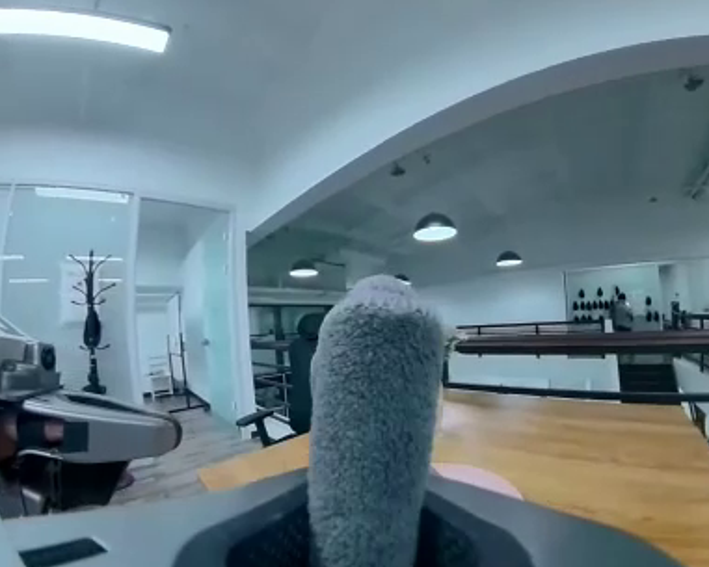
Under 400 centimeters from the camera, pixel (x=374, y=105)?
yes

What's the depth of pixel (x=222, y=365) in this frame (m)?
2.896 meters

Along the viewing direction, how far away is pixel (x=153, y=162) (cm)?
230.3 centimeters

